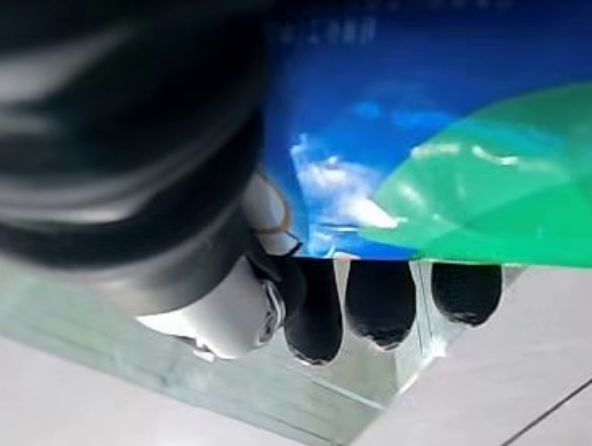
Camera distance of the point at (234, 100), in cm? Round it. Leave out the unit. -> 7
how far away is the point at (507, 12) from the camera in this shot
Use cm. Round it. Leave out the unit. -> 7
Looking at this photo, what's the depth of the point at (87, 251), in cm? Round it. Leave out the unit. -> 7
